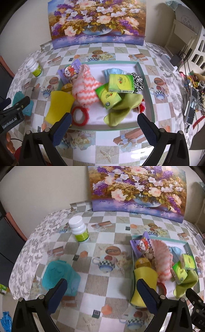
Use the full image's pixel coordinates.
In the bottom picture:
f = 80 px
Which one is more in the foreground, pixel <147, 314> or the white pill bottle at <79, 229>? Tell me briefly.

The closer one is pixel <147, 314>.

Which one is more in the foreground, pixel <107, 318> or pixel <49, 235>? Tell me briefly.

The closer one is pixel <107, 318>.

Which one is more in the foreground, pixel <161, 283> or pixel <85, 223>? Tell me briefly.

The closer one is pixel <161, 283>.

